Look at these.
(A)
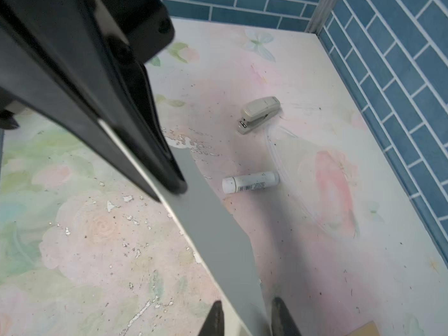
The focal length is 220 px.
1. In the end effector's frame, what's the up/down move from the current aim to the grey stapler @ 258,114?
1.9 cm up
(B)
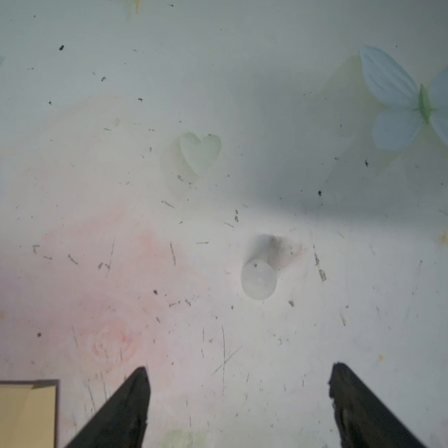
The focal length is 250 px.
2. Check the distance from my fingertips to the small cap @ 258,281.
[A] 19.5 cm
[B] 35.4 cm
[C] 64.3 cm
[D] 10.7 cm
[D]
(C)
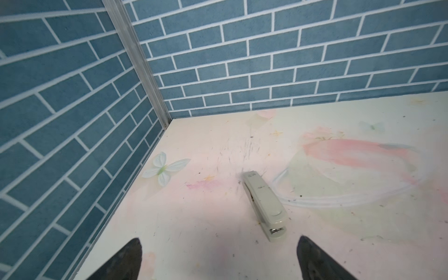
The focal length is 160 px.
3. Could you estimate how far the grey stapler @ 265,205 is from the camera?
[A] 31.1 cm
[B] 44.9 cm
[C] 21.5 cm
[C]
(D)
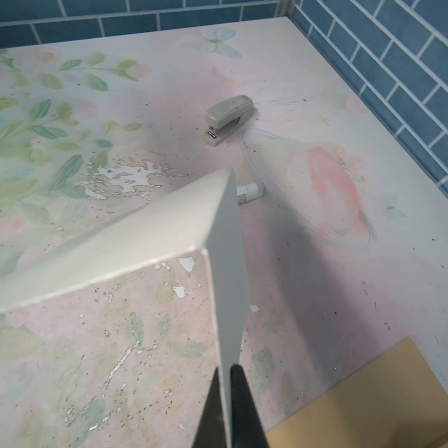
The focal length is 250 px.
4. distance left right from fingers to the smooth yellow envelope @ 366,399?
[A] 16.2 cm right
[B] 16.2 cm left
[A]
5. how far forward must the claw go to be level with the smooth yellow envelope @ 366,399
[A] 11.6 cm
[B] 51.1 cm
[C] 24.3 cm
[A]
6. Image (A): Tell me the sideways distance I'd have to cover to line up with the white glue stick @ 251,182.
1.3 cm right
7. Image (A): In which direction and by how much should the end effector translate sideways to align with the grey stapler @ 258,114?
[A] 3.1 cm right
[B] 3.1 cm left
[A]
